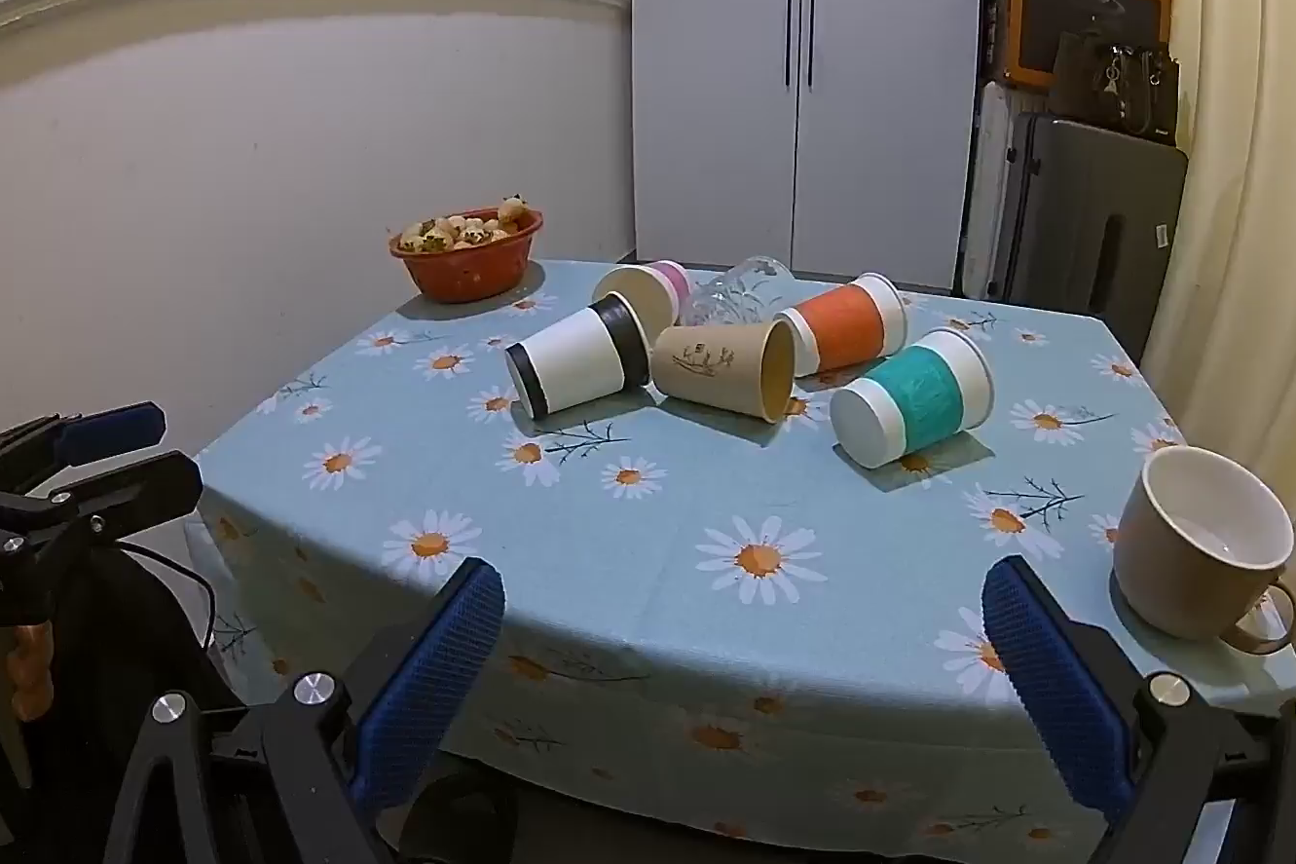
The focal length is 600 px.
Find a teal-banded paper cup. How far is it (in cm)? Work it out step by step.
Pixel: (932, 393)
Edges: (890, 357), (933, 444)
Size in the image = sqrt((933 - 890)^2 + (444 - 357)^2) = 97 px
Actual size: about 6.0 cm
Distance = focal length * actual size / size in the image = 600 * 6.0 / 97 = 37.1 cm
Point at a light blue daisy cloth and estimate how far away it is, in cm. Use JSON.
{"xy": [743, 635], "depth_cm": 26.2}
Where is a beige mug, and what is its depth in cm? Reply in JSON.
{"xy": [1186, 560], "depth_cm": 20.9}
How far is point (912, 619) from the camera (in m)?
0.267
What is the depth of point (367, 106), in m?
0.739
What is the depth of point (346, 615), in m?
0.316
